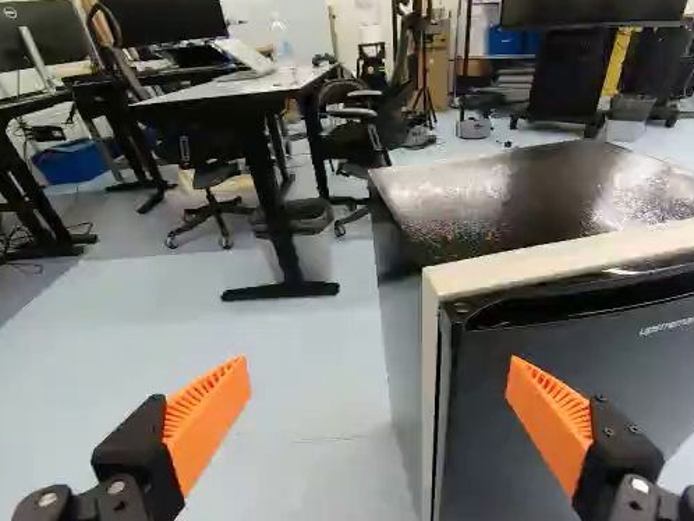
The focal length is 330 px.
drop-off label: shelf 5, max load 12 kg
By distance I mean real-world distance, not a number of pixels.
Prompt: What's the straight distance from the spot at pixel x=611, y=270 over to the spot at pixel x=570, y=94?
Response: Roughly 3.96 metres.

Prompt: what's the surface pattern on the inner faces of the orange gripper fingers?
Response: parallel ridges or slats

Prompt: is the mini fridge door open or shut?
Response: The fridge door looks shut.

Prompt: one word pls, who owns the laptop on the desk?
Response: Unknown, the photo can't show that.

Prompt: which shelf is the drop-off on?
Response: shelf 5

